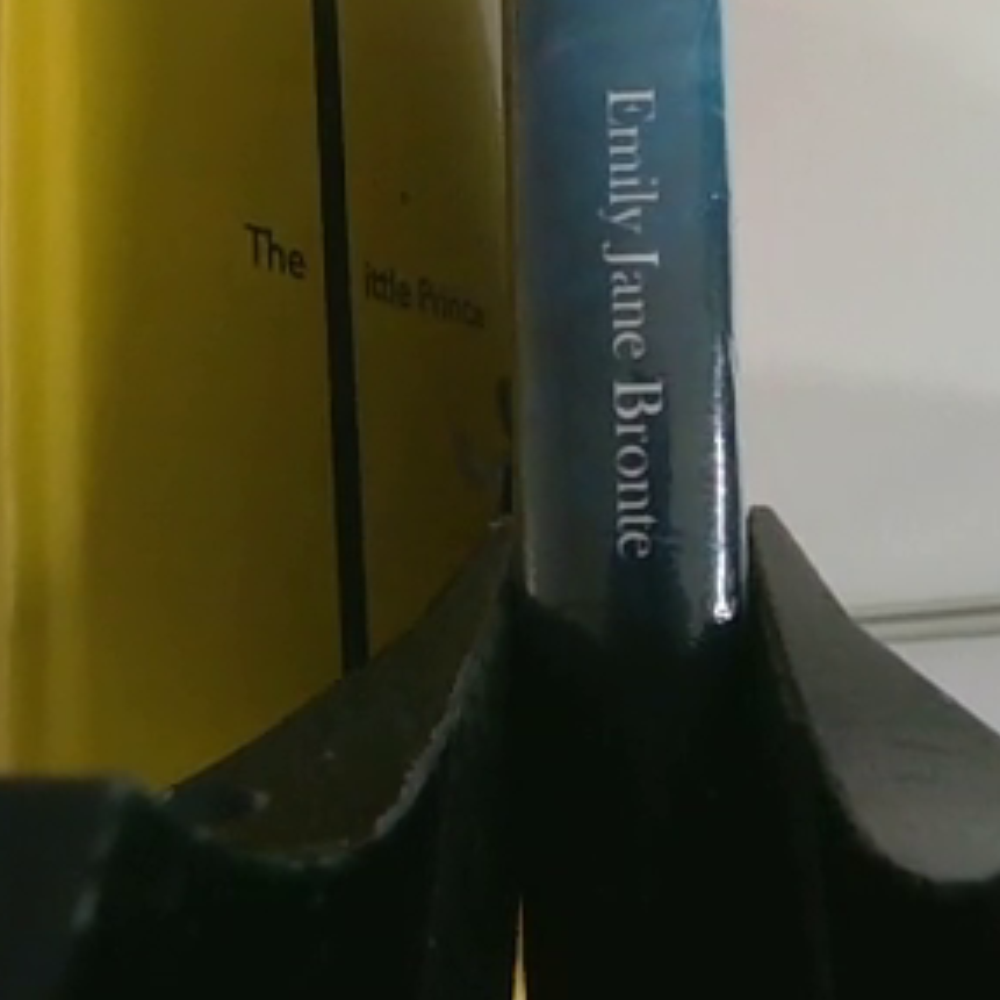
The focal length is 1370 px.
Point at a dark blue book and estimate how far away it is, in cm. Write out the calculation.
Position in the image: (628, 458)
Opposite edges: (515, 114), (724, 106)
Apparent size = √((724 - 515)² + (114 - 106)²) = 209 px
Physical size ≈ 1.8 cm
Distance = focal length · physical size / apparent size = 1370 · 1.8 / 209 = 11.8 cm
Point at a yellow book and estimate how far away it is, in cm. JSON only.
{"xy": [217, 301], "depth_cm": 18.2}
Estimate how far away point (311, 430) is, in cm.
19.7
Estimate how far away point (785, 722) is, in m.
0.086
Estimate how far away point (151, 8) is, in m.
0.178
